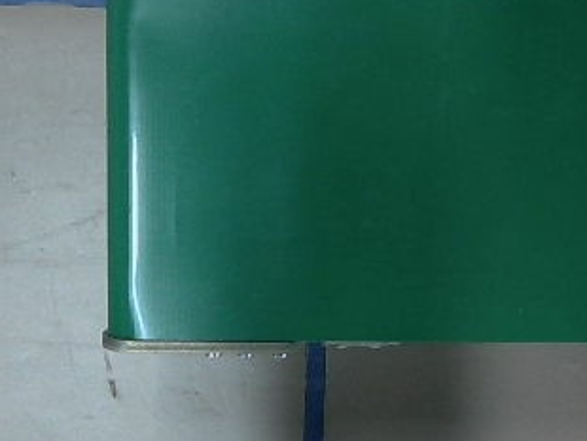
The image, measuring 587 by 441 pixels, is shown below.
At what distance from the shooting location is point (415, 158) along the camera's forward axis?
36.6 cm

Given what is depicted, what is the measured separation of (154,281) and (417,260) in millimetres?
111

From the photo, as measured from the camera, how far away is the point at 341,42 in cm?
35.8

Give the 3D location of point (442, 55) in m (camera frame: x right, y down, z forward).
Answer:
(0.061, -0.068, 0.361)

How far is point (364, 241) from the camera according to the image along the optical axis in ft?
1.209

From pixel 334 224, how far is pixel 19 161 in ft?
0.545

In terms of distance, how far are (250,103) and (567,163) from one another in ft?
0.442

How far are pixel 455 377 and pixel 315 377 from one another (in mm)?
72

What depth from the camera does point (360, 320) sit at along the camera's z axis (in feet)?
1.218

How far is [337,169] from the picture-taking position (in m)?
0.365

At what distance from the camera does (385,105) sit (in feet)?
1.190

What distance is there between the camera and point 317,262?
368mm

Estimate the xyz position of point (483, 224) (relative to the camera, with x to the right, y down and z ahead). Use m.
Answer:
(0.080, 0.002, 0.371)

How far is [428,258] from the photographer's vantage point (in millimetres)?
371

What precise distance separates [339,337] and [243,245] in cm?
5.7

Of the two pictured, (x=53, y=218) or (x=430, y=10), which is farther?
(x=53, y=218)

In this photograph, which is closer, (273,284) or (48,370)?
(273,284)

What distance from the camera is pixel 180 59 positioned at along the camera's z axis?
1.166 feet

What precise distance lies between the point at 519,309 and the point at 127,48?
19.6 cm

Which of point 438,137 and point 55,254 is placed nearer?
point 438,137

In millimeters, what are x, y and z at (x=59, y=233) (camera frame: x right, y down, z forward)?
(-116, 7, 434)
